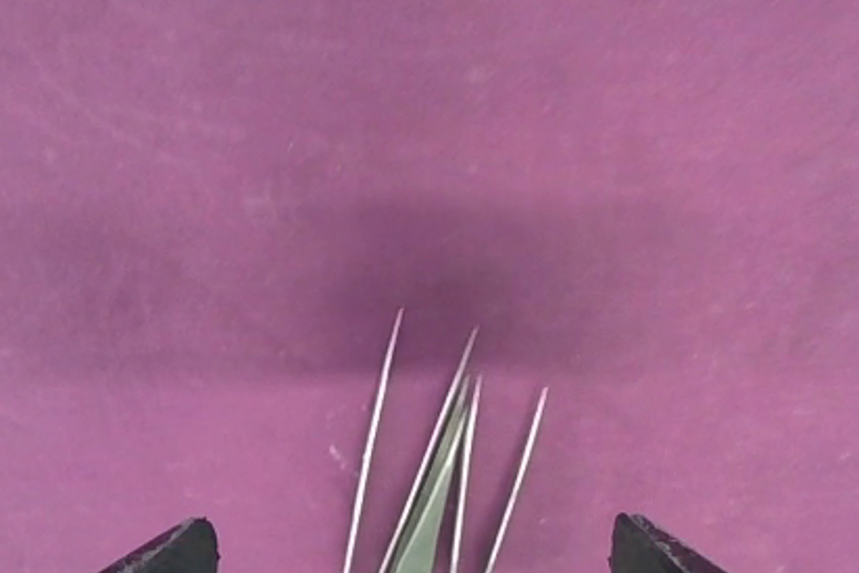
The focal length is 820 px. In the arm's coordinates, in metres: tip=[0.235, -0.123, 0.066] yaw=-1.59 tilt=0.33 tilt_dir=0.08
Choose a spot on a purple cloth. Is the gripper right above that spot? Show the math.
Purple cloth: at (134, 153)
Spot straight below the gripper: (430, 386)
Offset right in the picture ≈ -0.062 m
Offset up in the picture ≈ 0.054 m
Picture right, in the arm's axes = (cos(yaw), sin(yaw)) = (cos(-1.59), sin(-1.59)) = (-0.019, -1.000)
Picture up, in the arm's axes = (-sin(yaw), cos(yaw)) = (1.000, -0.019)
Move = offset right × picture right + offset up × picture up = -0.062 × (-0.019, -1.000) + 0.054 × (1.000, -0.019) = (0.055, 0.061) m
New position = tip + move = (0.235, -0.123) + (0.055, 0.061) = (0.290, -0.062) m
Length of the move = √(0.055² + 0.061²) = 0.082 m
Lined up (within 0.02 m)? 0.082 ≥ 0.02, so no
